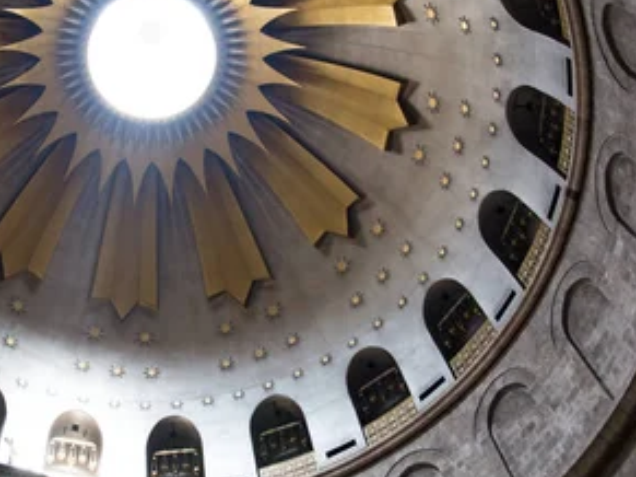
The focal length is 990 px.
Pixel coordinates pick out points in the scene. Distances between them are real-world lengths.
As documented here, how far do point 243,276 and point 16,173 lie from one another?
585cm

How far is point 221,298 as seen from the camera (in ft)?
76.4

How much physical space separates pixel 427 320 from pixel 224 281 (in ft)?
16.8

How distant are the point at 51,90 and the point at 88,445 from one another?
829cm

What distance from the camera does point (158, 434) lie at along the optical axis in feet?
71.0

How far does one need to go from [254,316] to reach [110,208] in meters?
4.37

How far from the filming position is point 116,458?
2062 cm

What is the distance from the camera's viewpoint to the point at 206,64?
2386 centimetres

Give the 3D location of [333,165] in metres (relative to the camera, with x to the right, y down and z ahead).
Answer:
(0.33, -1.67, 23.00)

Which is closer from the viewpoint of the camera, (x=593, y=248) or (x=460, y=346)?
(x=593, y=248)

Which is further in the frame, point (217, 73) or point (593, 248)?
point (217, 73)

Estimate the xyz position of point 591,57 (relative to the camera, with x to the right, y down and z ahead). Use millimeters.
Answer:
(4186, -2790, 16068)

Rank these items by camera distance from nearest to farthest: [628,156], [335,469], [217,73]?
[628,156]
[335,469]
[217,73]

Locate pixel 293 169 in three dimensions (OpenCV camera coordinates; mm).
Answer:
(-576, -1610, 23401)

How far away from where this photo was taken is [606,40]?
607 inches

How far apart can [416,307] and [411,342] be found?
76 cm

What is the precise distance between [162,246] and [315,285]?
3896 millimetres

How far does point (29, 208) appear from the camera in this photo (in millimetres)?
22583

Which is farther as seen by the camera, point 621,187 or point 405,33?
point 405,33

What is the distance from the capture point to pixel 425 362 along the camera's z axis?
2031 centimetres

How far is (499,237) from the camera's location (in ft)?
65.2

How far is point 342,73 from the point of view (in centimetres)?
2243

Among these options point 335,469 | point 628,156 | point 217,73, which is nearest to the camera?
point 628,156
